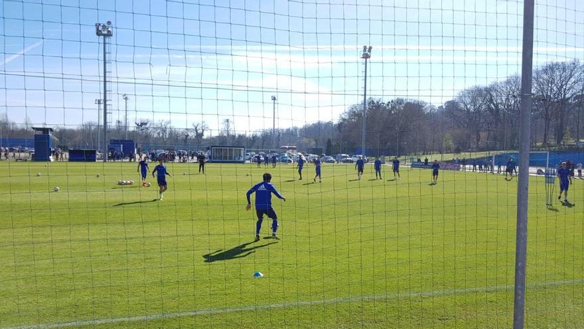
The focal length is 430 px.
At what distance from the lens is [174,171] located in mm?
38438

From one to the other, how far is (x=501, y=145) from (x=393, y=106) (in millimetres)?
1701

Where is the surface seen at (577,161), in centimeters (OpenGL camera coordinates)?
(2284, 21, -3484)

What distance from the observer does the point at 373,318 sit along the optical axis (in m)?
5.61

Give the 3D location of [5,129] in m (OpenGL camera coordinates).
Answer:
(-3.63, 0.44, -5.52)

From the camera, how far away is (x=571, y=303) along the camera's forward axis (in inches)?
243

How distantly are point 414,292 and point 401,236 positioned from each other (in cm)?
438

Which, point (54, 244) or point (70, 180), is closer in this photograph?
point (54, 244)

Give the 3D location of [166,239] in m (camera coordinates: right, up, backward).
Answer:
(-3.00, -1.80, -10.45)

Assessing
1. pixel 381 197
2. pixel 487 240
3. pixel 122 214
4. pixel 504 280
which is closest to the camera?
pixel 504 280

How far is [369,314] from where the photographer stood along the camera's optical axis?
5723 millimetres

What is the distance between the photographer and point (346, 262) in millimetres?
8297

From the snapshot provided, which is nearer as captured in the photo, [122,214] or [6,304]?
[6,304]

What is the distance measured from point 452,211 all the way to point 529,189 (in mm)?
10029

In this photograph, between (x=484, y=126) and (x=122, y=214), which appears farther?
(x=122, y=214)

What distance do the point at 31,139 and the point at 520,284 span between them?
6.17m

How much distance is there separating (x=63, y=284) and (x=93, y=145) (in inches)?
91.8

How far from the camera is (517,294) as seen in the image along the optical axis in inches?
153

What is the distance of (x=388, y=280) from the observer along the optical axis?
712 cm

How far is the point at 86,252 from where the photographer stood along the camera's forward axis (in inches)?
353

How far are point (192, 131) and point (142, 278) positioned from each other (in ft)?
10.4

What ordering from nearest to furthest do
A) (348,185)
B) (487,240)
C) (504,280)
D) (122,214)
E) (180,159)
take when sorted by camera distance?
(504,280), (180,159), (487,240), (122,214), (348,185)

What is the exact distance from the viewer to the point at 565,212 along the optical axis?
15.8m
